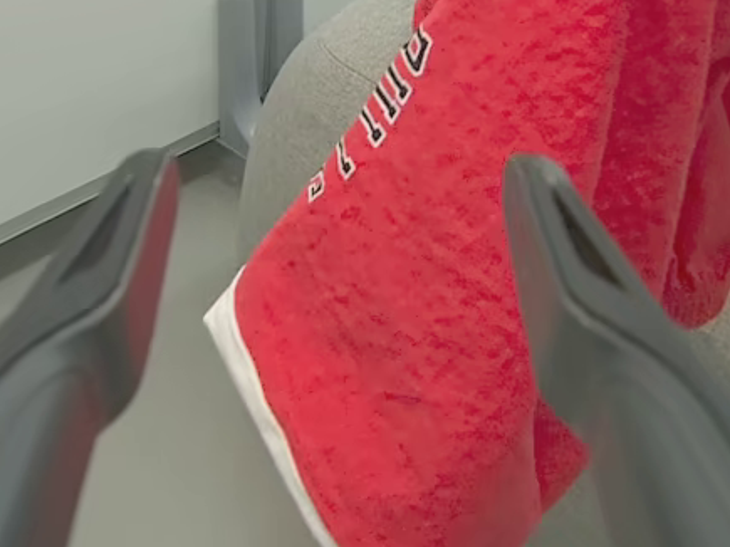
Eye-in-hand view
Please determine whether point (430, 336) is closer to the camera than the hanging garment at (581, 61). True or false?
Answer: False
the depth at point (318, 52)?
Answer: Approximately 49.9 cm
Tell me which of point (135, 452) and point (611, 125) sits nearer to the lens.
Answer: Point (611, 125)
